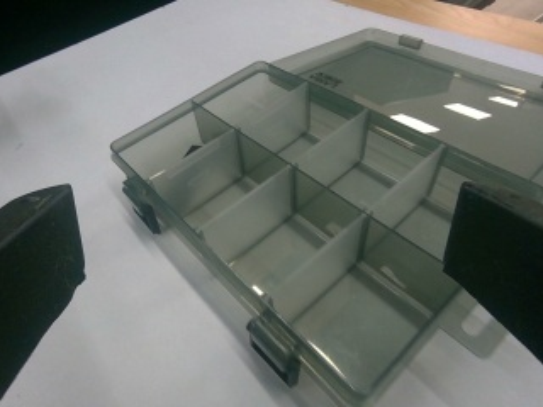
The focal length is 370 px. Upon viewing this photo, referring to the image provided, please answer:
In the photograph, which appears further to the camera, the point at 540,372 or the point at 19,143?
the point at 19,143

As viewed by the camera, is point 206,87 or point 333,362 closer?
point 333,362

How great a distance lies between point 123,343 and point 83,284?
0.158 ft

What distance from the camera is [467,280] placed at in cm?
9.0

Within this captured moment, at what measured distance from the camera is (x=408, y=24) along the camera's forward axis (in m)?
0.381

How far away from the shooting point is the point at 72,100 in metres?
0.340

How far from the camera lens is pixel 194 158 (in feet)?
0.696

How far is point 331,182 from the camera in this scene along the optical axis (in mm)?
241

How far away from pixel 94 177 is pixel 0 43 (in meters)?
0.366

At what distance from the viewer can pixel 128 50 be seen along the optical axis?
1.310ft

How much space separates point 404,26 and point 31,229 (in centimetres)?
40.0

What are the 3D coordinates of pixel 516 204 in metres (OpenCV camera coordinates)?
(0.050, 0.000, 0.081)

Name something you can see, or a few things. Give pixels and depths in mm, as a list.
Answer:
- box (243, 143): 226 mm

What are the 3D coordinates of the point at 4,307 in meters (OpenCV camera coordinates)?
(-0.045, 0.018, 0.058)

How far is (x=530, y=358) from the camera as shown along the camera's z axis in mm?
169

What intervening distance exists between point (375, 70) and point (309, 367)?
254 mm

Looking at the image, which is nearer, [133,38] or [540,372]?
[540,372]

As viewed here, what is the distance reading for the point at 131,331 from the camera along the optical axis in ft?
0.611
